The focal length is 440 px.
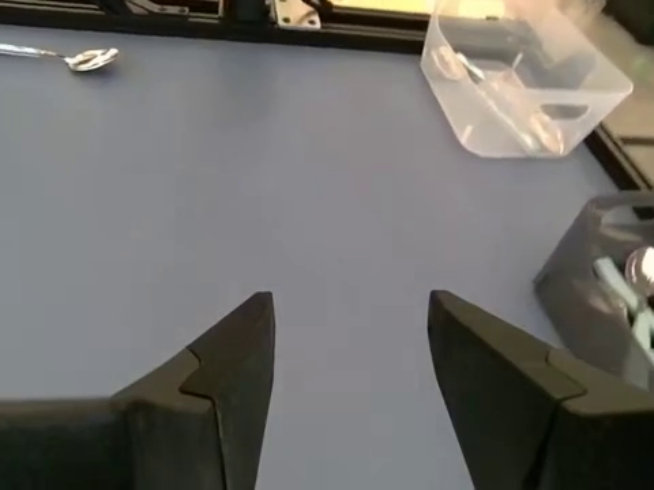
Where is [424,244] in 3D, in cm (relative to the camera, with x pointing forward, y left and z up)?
(36.8, -7.9, 0.1)

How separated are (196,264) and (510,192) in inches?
11.52

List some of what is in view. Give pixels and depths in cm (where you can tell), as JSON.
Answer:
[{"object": "black bin", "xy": [579, 289], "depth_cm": 31.6}, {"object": "clear bin", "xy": [525, 82]}]

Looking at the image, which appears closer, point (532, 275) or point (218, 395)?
point (218, 395)

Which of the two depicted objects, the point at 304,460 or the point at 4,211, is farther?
the point at 4,211

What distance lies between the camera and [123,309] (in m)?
0.290

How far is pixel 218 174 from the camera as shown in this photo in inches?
14.93

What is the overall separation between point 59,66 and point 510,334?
1.684 feet

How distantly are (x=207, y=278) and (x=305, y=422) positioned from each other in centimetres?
12.0

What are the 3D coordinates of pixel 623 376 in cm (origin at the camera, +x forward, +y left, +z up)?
(29.0, -18.8, -8.3)

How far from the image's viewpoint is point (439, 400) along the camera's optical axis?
11.39 inches

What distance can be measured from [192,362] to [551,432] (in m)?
0.053

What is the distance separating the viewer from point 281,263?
1.094 feet

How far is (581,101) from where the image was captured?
40.6cm

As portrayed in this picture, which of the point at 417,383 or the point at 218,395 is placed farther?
the point at 417,383

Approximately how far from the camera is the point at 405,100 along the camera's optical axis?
0.494 metres

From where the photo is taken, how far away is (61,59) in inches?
17.61

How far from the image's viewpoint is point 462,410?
89 mm
